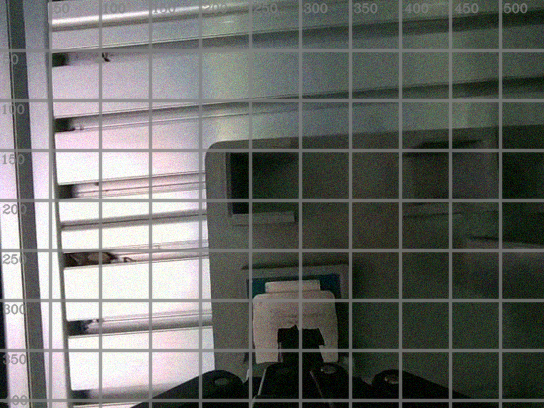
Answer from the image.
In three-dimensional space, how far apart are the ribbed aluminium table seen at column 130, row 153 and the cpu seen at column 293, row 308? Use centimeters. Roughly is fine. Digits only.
13
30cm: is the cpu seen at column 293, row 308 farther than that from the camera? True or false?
false
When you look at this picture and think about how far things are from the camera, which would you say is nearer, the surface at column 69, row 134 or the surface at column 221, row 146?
surface at column 221, row 146
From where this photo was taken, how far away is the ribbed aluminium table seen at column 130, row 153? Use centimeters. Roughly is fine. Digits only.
21
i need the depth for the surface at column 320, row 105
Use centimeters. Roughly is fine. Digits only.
21
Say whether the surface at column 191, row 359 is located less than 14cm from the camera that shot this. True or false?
false
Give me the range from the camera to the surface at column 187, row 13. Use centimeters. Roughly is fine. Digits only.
22
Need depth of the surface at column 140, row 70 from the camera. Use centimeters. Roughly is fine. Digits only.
22
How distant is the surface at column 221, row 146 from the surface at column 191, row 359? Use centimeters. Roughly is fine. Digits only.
12
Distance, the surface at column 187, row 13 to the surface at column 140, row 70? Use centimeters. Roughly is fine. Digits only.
4
